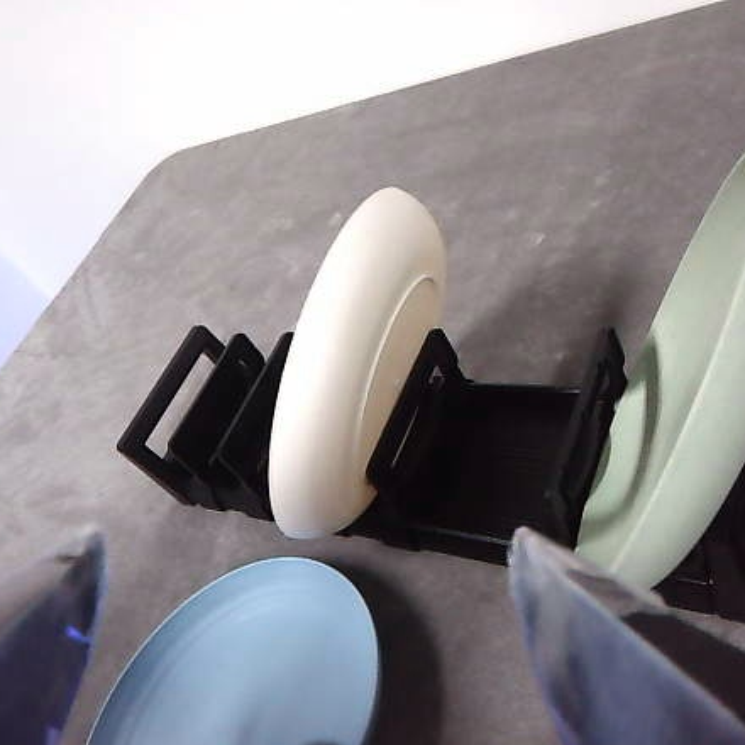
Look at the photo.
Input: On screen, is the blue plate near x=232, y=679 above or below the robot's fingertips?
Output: below
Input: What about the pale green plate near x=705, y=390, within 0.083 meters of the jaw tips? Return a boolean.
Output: false
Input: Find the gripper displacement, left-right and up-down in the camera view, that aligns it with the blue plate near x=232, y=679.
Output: left: 0.047 meters, down: 0.253 meters
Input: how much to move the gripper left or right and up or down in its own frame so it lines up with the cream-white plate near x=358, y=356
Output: right: 0.022 meters, down: 0.032 meters
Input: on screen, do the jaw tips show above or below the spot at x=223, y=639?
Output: above
